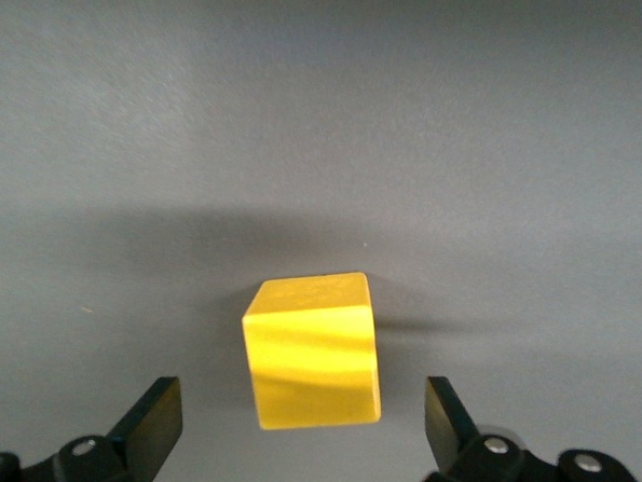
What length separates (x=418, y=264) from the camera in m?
0.20

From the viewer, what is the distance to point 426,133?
0.606ft

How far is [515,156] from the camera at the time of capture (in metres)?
0.18

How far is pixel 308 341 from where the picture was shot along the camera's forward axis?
15.5 centimetres

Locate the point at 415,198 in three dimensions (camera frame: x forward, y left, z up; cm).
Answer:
(19.0, -4.3, 1.9)

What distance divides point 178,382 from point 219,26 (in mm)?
147

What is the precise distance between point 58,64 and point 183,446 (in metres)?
0.19

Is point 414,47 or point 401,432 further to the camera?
point 401,432

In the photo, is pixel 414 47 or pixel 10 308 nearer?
pixel 414 47

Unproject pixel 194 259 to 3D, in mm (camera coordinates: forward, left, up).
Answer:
(198, 60, -9)

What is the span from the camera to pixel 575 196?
188 mm

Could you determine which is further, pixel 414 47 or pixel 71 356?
pixel 71 356

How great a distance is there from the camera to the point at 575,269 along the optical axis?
193mm

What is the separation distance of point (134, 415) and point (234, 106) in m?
0.13

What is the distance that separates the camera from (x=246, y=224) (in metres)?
0.19

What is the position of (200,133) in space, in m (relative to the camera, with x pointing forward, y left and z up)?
(0.188, 0.054, 0.048)

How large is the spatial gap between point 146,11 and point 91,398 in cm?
18.8

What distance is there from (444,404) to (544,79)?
0.472ft

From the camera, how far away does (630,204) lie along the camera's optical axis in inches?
7.38

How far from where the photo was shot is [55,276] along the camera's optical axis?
20.2cm

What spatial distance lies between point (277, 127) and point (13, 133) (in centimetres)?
12.2
